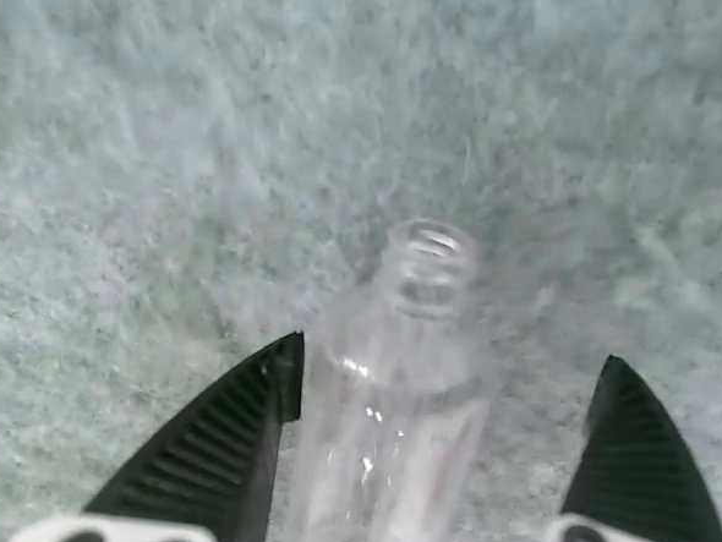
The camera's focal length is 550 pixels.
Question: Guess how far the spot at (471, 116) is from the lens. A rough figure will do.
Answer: 12 centimeters

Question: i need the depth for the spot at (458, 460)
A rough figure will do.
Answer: 16 centimeters

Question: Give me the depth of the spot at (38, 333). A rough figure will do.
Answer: 16 centimeters

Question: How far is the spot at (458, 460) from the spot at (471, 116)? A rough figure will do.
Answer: 10 centimeters

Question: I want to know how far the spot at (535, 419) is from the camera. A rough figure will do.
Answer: 16 centimeters

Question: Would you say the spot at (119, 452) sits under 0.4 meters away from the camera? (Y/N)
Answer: Y

